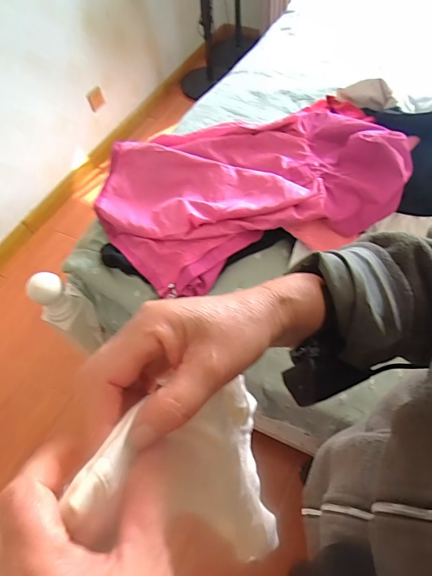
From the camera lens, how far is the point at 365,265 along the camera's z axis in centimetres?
26.5

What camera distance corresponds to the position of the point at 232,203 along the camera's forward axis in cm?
83.1

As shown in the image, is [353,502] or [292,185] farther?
[292,185]

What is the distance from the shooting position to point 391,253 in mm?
277

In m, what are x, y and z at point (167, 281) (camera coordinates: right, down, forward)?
(-0.101, -0.014, 0.824)

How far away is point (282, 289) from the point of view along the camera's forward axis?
0.808 feet

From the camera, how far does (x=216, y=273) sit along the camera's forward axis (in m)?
0.809

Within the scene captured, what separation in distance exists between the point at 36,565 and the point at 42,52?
169.2cm

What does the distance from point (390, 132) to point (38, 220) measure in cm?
135.3

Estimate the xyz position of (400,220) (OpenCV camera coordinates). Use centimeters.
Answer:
(40.4, -14.7, 81.2)

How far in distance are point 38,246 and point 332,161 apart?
47.95 inches

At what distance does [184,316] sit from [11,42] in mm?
1561

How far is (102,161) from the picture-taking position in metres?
1.820

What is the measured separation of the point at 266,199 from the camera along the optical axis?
818mm

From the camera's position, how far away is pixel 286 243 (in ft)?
2.722

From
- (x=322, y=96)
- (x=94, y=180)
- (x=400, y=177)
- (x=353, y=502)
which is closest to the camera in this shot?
(x=353, y=502)

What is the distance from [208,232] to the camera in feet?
2.681

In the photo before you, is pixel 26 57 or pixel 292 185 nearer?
pixel 292 185

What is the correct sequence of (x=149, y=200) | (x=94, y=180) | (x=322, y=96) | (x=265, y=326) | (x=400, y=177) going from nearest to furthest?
(x=265, y=326) < (x=400, y=177) < (x=149, y=200) < (x=322, y=96) < (x=94, y=180)

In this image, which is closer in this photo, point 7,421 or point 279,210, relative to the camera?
point 279,210

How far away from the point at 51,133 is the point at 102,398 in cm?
168.7

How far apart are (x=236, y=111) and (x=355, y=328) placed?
0.917 metres

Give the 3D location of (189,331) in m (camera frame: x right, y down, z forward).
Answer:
(-0.014, 0.023, 0.207)
